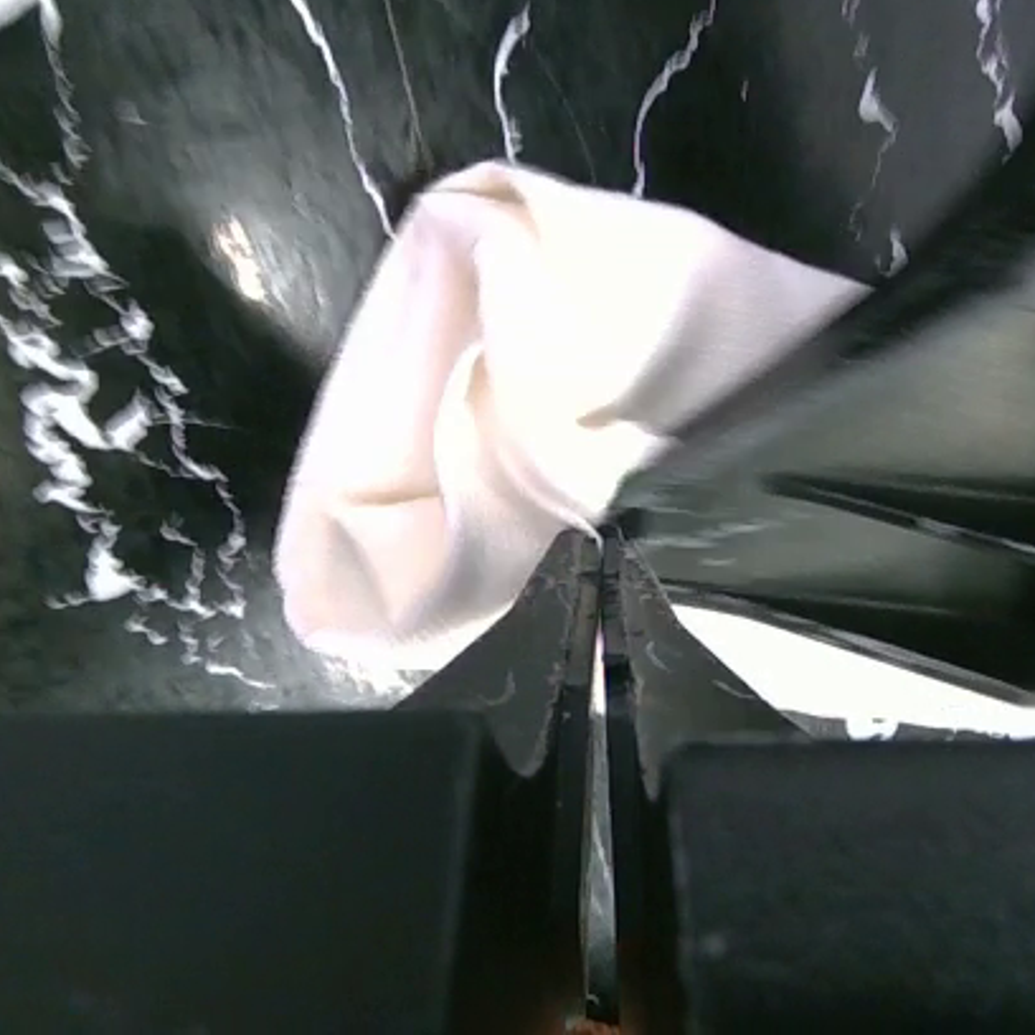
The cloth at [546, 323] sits 15.3 centimetres from the camera.
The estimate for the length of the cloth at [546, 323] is 8.6 centimetres.
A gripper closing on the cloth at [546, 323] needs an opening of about 5.3 centimetres.
